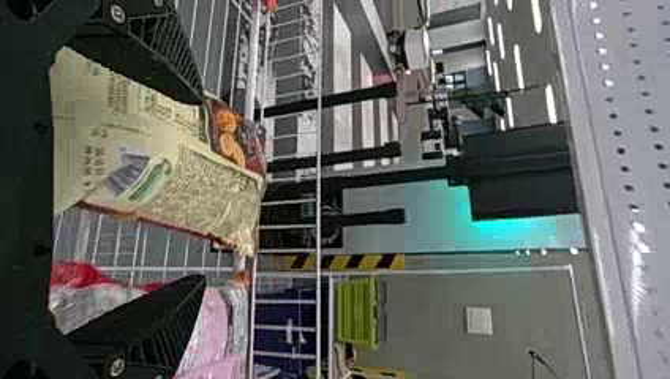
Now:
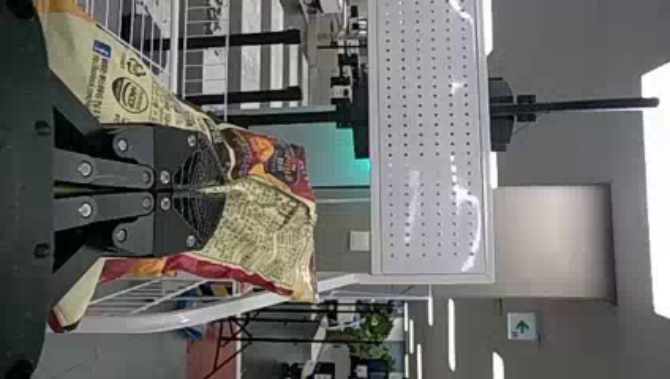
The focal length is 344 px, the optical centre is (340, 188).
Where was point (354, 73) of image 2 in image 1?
[445, 126]
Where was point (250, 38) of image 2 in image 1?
[342, 98]
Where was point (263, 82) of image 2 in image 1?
[355, 142]
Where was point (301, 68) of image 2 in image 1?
[391, 126]
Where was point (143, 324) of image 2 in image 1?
out of view
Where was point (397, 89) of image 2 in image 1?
[631, 117]
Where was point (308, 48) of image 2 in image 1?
[397, 106]
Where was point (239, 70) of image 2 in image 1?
[331, 132]
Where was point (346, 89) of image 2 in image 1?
[438, 142]
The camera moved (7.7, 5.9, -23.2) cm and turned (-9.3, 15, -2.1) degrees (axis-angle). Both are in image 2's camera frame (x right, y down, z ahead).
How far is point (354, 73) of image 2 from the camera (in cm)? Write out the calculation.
Match in image 1: (445, 126)
Lens distortion: small
Without the rotation = (445, 126) rotated by (9.3, -15, 2.1) degrees = (357, 72)
Parallax in x = 357 − 354 = 3 px, too small to triangulate
Estimated depth ≈ 1014.3 cm
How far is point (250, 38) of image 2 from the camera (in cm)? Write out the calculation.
Match in image 1: (342, 98)
Lens distortion: small
Without the rotation = (342, 98) rotated by (9.3, -15, 2.1) degrees = (252, 29)
Parallax in y = 29 − 38 = -9 px, too small to triangulate
Estimated depth ≈ 182.7 cm
